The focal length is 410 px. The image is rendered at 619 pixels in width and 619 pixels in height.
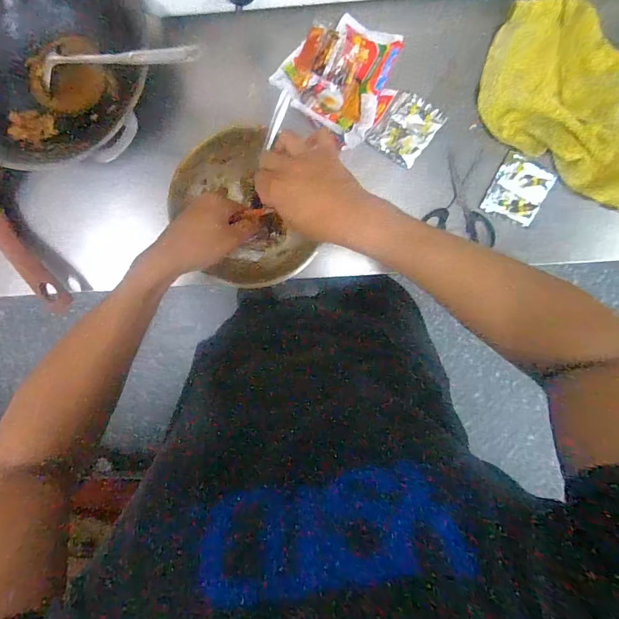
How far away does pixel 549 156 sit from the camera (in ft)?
1.74

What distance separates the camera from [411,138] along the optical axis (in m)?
0.53

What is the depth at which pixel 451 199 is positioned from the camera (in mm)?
550

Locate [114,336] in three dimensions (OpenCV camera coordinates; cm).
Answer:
(-17.9, 2.2, 35.6)

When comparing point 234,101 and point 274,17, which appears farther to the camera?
point 234,101

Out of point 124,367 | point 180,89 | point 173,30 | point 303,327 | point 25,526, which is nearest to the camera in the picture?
point 25,526

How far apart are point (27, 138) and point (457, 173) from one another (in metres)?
0.58

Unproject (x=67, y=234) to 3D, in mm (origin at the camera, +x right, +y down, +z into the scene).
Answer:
(-382, -118, 586)

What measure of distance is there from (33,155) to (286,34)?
396 mm

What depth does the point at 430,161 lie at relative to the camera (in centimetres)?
54.8

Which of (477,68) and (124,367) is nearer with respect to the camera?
(124,367)

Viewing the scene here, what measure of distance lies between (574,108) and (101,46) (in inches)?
24.93

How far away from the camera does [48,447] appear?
325 millimetres

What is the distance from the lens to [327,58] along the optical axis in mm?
495

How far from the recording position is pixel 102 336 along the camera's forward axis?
13.75 inches

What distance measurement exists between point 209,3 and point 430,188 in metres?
0.37

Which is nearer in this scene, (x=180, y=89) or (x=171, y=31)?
(x=171, y=31)

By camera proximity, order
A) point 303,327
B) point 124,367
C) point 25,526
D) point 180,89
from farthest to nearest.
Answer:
1. point 180,89
2. point 303,327
3. point 124,367
4. point 25,526

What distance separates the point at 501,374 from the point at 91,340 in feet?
1.14

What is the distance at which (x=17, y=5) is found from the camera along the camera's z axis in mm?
437

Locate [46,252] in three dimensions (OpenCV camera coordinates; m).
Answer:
(-0.374, -0.081, 0.527)

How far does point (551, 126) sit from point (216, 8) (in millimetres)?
443

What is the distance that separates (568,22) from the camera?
1.664 feet
